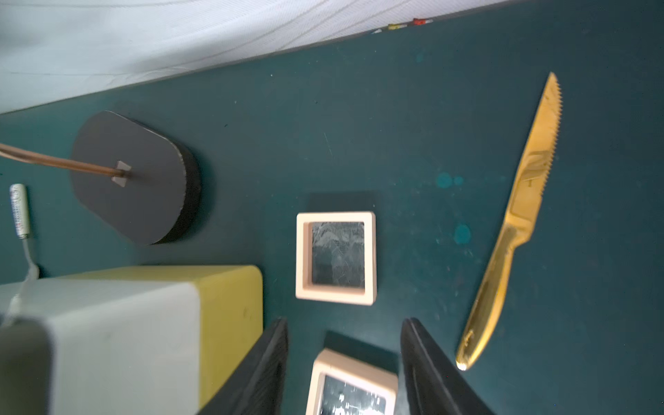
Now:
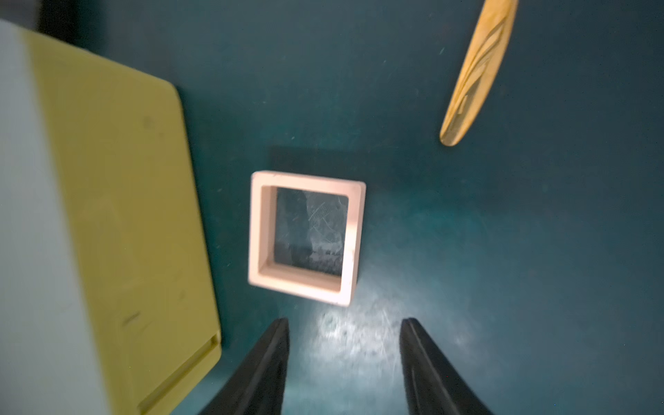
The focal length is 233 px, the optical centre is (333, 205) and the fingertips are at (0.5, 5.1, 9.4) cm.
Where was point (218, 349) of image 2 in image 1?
out of view
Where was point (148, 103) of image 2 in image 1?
[242, 299]
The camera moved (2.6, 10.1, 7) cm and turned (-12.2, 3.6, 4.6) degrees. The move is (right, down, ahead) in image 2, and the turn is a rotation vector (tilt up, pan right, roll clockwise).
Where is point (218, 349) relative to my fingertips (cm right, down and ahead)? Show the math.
Match in image 1: out of view, so can't triangulate
Depth by eye ≈ 18.0 cm
Right of the camera ≈ -8.9 cm
Down from the camera ≈ 10.4 cm
From the fingertips = (right, down, depth) − fingertips = (-8.9, 10.4, 18.0) − (0.5, 5.1, 9.4) = (-9.4, 5.3, 8.6) cm
Would closing now pinch that exact spot? no
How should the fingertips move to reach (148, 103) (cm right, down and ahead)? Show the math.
Match in image 1: (242, 299)
Lens distortion: small, but non-square pixels can throw off triangulation
Depth by eye ≈ 14.1 cm
Right of the camera ≈ -11.3 cm
Down from the camera ≈ -5.7 cm
From the fingertips = (right, down, depth) − fingertips = (-11.3, -5.7, 14.1) − (0.5, 5.1, 9.4) = (-11.8, -10.8, 4.7) cm
Would closing now pinch that exact spot? no
